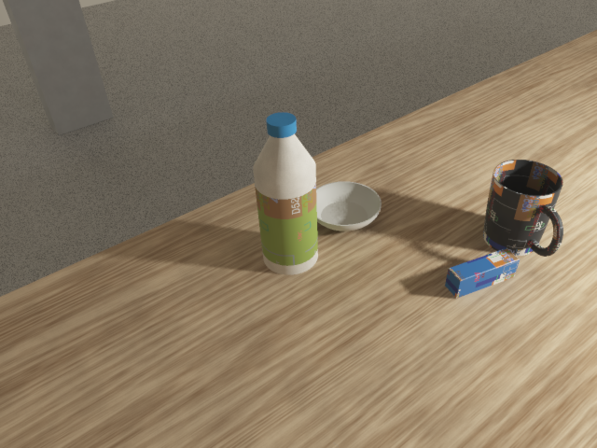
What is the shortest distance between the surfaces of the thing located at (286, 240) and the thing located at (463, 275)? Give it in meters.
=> 0.151 m
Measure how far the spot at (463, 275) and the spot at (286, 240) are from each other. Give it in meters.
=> 0.195 m
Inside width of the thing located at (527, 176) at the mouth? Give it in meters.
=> 0.071 m
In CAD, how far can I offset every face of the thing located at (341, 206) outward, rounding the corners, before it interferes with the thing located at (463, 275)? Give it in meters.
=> 0.117 m
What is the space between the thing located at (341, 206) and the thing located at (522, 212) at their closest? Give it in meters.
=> 0.127 m
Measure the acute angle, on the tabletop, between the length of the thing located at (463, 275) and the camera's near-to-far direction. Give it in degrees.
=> 69 degrees
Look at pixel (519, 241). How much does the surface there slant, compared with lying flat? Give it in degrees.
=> 86 degrees
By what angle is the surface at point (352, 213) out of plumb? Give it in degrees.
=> 90 degrees
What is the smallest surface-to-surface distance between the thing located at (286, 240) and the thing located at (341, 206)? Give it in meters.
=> 0.016 m
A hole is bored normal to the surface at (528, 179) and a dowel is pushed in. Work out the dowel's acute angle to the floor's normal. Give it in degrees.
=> 88 degrees
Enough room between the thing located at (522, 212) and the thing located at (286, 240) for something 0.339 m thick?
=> No
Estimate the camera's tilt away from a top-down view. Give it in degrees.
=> 51 degrees
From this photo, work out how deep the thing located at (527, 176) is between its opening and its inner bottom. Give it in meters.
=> 0.086 m
